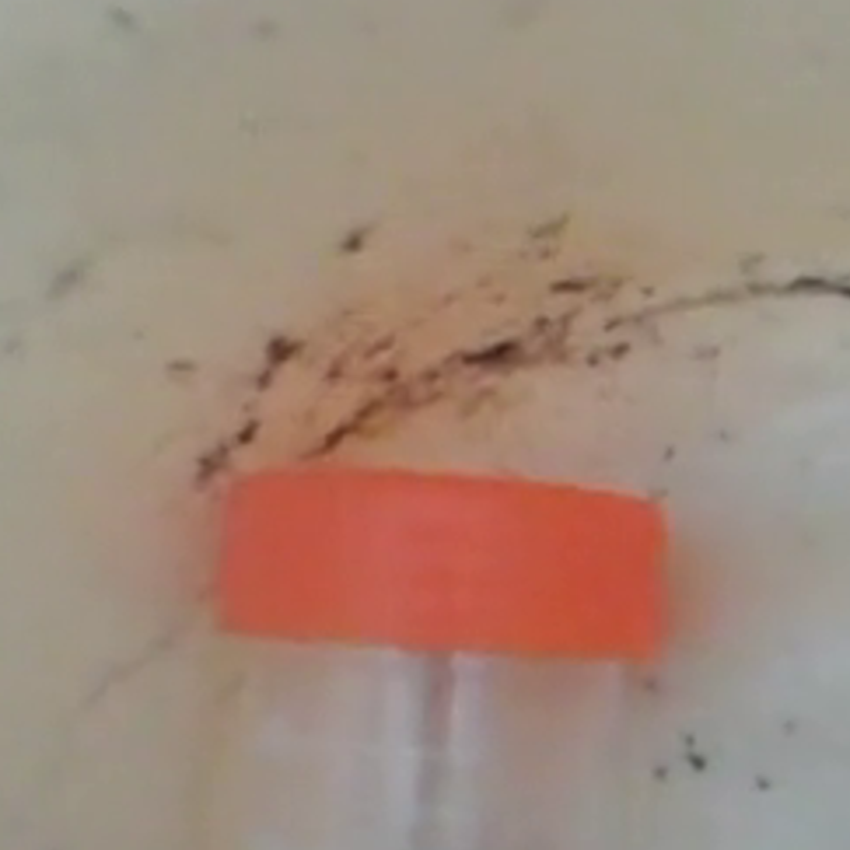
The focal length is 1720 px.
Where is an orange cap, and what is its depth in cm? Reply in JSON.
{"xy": [428, 561], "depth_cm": 12.0}
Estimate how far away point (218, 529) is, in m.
0.135
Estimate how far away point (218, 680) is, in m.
0.140
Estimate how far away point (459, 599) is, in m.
0.120
